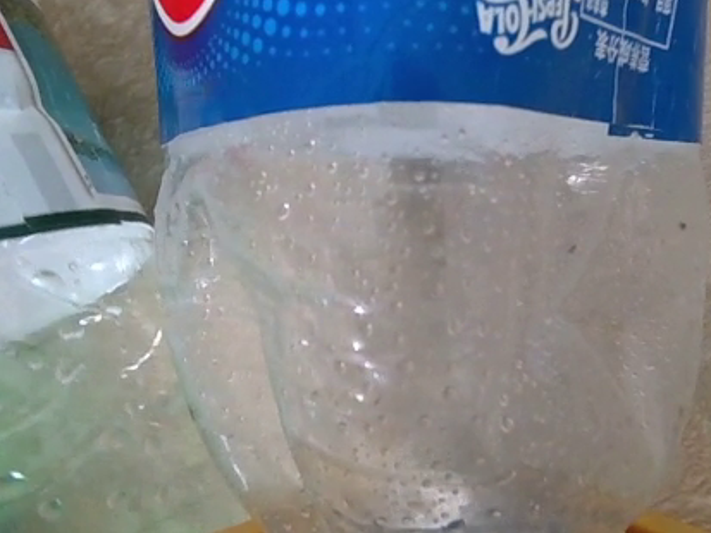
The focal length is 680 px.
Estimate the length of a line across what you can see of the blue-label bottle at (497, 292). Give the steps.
Real size ≈ 5.5 cm
Edge pixels: (164, 292), (704, 292)
Apparent size = 704 − 164 = 540 px
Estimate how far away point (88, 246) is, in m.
0.089
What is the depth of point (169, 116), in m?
0.065
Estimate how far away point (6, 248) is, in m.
0.080
